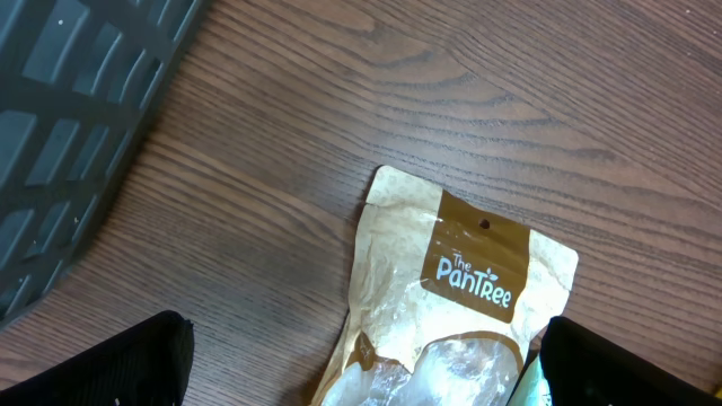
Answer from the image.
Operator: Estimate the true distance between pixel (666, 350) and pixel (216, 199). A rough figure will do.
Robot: approximately 34 cm
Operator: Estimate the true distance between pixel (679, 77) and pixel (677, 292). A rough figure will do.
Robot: approximately 15 cm
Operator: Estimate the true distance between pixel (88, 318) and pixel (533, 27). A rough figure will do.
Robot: approximately 34 cm
